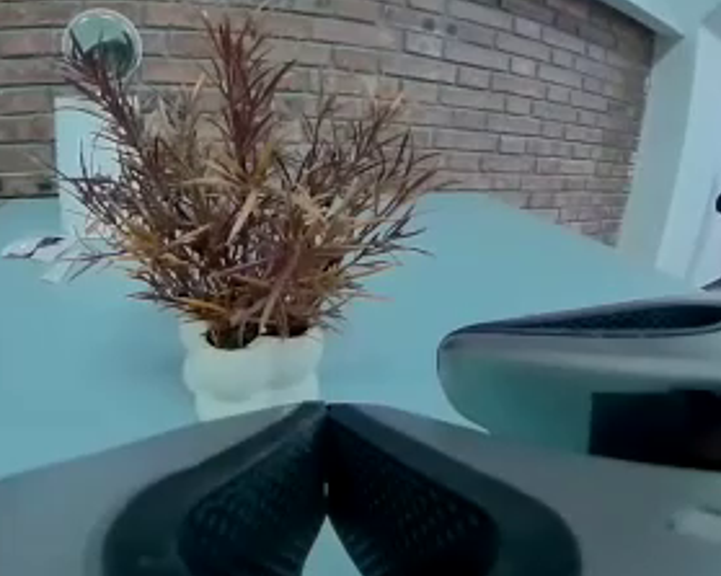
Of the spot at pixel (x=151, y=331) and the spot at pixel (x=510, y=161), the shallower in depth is the spot at pixel (x=151, y=331).
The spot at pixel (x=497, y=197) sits 112.3 centimetres from the camera.
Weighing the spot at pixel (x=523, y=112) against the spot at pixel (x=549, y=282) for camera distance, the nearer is the spot at pixel (x=549, y=282).
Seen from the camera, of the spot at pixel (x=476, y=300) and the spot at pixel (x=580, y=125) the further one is the spot at pixel (x=580, y=125).
